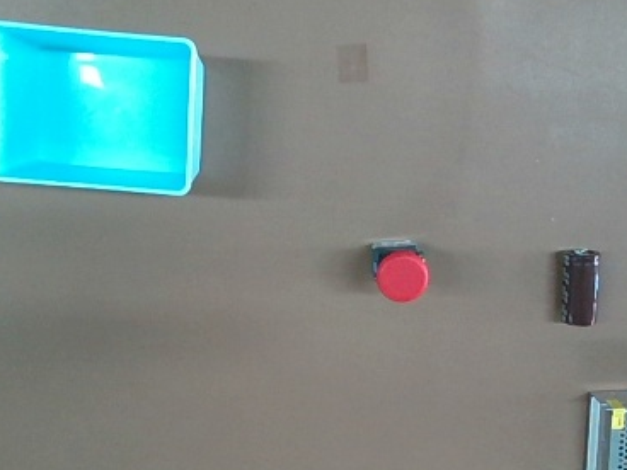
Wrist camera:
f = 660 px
Distance of the surface at (334, 164) from the lens? Answer in m. Return JSON.
Answer: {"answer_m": 0.547}
What's the camera's distance to the button @ (399, 275)? Answer in m. Return JSON.
Answer: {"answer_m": 0.486}
what is distance of the box @ (91, 108) to the camera
Answer in m. Return JSON.
Answer: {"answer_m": 0.544}
Please tell me the depth of the surface at (530, 145) as seen from the camera. Answer in m. Return JSON.
Answer: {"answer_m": 0.541}
From this vantage point, how far off is the surface at (84, 157)? Answer in m. Return JSON.
Answer: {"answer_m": 0.550}
Say the depth of the surface at (43, 293). Answer in m. Return JSON.
Answer: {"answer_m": 0.568}
Depth to the surface at (150, 254), please. Answer in m. Return JSON.
Answer: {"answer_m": 0.561}
